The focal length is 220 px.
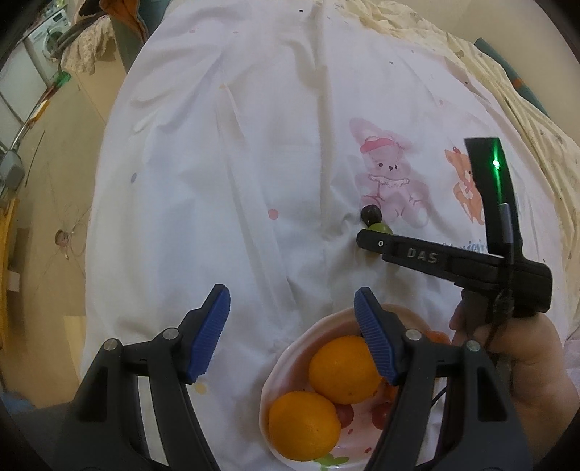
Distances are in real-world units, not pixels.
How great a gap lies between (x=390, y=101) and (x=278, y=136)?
217mm

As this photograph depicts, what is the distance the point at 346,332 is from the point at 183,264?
5.92 inches

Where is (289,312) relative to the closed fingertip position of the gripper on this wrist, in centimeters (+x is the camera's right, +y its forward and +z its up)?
(-0.1, 5.4, -3.4)

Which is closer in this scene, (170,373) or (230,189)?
(170,373)

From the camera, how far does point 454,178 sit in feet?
0.882

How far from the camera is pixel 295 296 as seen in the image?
7.43 inches

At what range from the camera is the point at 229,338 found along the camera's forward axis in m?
0.162

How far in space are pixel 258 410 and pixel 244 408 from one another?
0.039 feet

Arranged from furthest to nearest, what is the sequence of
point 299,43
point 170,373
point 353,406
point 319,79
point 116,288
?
point 299,43 > point 319,79 > point 353,406 > point 116,288 > point 170,373

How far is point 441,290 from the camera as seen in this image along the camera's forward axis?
22.1cm

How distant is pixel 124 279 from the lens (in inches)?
5.58

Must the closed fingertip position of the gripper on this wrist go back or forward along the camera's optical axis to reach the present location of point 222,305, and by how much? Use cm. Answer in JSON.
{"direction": "back", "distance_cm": 2.6}

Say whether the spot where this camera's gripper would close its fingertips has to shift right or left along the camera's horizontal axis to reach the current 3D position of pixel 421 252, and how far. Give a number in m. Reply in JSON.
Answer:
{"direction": "right", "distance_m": 0.079}

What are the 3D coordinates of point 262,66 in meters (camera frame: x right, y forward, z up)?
(-0.042, 0.256, 0.240)

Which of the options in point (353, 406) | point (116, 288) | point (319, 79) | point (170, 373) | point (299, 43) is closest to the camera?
point (170, 373)

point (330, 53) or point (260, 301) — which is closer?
point (260, 301)

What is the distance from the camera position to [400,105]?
0.292 m

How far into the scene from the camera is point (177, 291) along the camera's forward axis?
15.1cm

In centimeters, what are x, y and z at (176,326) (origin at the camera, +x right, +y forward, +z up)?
(-8.6, 14.0, -7.0)

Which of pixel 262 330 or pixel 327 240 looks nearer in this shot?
pixel 262 330

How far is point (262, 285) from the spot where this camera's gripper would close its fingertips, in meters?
0.059

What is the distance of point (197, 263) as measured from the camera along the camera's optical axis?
0.554 feet

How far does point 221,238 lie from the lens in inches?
7.16

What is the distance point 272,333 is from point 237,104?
24.6 centimetres

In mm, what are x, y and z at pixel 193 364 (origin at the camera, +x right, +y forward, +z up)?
(-35, 65, -48)

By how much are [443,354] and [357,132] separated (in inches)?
10.63

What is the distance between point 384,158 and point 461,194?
144 millimetres
